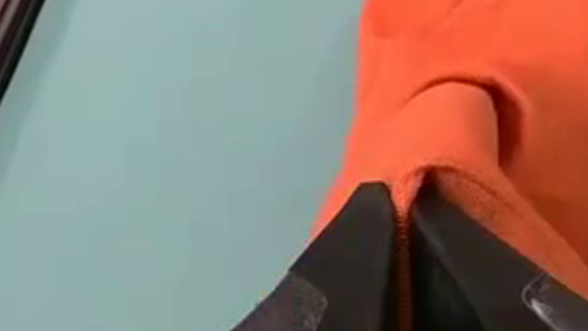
<question>Which lies at a shorter distance from the camera: point (445, 213) or point (71, 121)? Use a full sentence.</question>
<answer>In the depth comparison of point (445, 213) and point (71, 121), the closer one is point (445, 213).</answer>
<question>Estimate the distance from the camera to point (520, 276). I need it in millimetres. Use a full sentence.</question>
<answer>The z-distance from the camera to point (520, 276) is 74 millimeters.</answer>
<question>Distance between point (18, 254) and point (445, 317) please
I need it in millimetres. Use a full sentence.</question>
<answer>Point (18, 254) and point (445, 317) are 347 millimeters apart.</answer>
